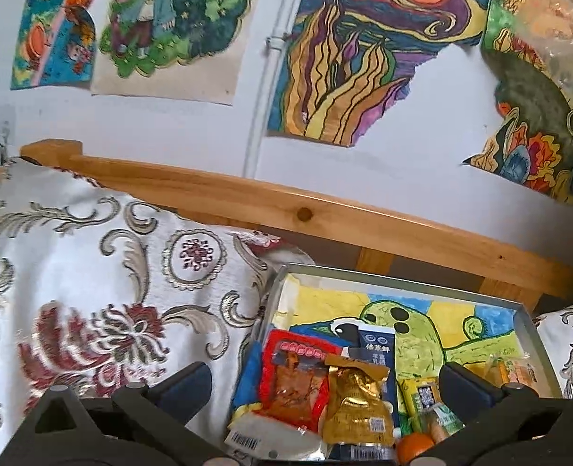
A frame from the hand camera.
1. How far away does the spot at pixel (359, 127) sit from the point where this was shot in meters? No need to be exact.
Along the camera's viewing axis, the spot at pixel (359, 127) is 0.48 metres out.
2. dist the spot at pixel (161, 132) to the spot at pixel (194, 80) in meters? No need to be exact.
The 3D distance between the spot at pixel (161, 132) and the spot at pixel (194, 80) comes to 0.10 metres.
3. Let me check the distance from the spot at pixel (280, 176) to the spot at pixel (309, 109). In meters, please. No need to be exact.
The direct distance between the spot at pixel (280, 176) and the spot at pixel (309, 109) works out to 0.11 metres.
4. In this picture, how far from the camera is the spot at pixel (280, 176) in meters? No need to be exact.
The camera depth at the spot at pixel (280, 176) is 0.52 metres.
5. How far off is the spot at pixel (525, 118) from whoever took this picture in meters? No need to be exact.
In this image, the depth of the spot at pixel (525, 118) is roughly 0.43 metres.
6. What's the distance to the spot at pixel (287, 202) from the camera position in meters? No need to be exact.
The spot at pixel (287, 202) is at a depth of 0.46 metres.
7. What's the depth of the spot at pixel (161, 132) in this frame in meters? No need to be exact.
The distance from the camera to the spot at pixel (161, 132) is 0.51 metres.
